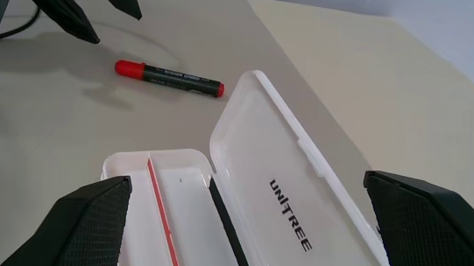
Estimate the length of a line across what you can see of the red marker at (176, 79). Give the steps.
True size ≈ 12.0 cm
Opposite edges: (115, 65), (224, 91)
Size in pixels = sqrt((224 - 115)^2 + (91 - 65)^2) = 112 px
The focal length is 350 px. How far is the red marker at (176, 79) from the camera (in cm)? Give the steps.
Distance = focal length * true size / size in pixels = 350 * 12.0 / 112 = 37.5 cm
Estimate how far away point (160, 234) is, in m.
0.25
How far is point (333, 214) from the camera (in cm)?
18.1
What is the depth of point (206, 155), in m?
0.32
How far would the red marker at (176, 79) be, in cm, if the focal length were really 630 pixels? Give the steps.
Distance = focal length * true size / size in pixels = 630 * 12.0 / 112 = 67.5 cm
